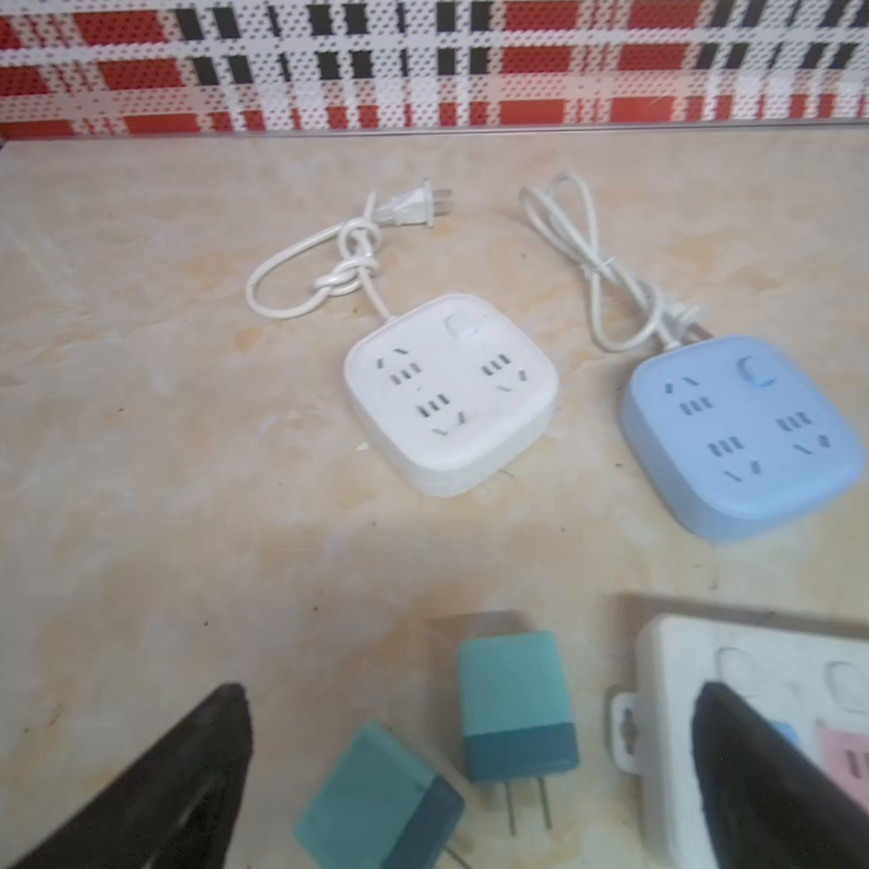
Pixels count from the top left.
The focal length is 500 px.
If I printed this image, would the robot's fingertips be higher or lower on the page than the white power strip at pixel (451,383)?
lower
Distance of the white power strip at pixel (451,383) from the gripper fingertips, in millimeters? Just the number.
187
